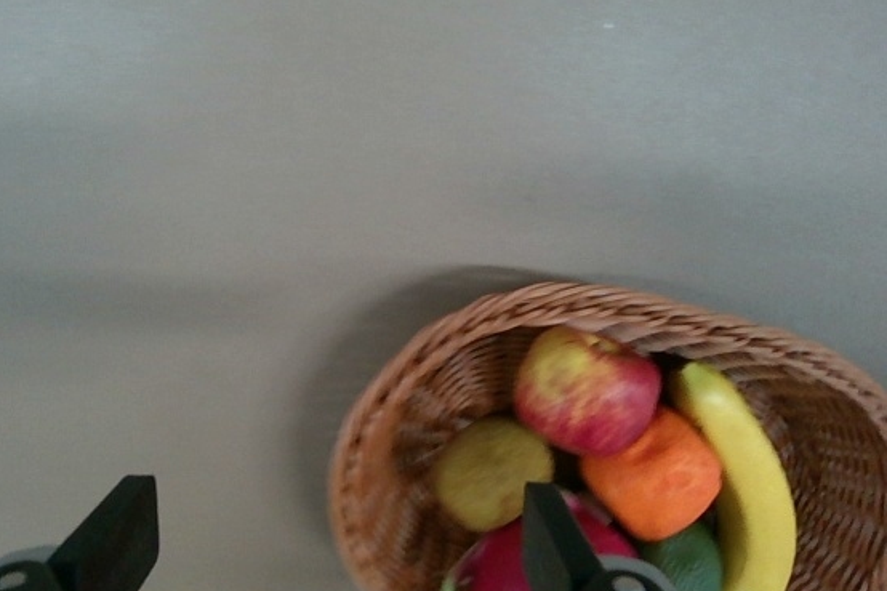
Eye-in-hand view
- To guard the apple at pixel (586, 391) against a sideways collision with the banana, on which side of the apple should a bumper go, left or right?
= right
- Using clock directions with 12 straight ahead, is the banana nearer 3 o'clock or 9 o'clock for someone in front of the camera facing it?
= 9 o'clock
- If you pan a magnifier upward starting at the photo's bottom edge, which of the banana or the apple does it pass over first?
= the banana
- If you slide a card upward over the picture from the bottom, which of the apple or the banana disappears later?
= the apple
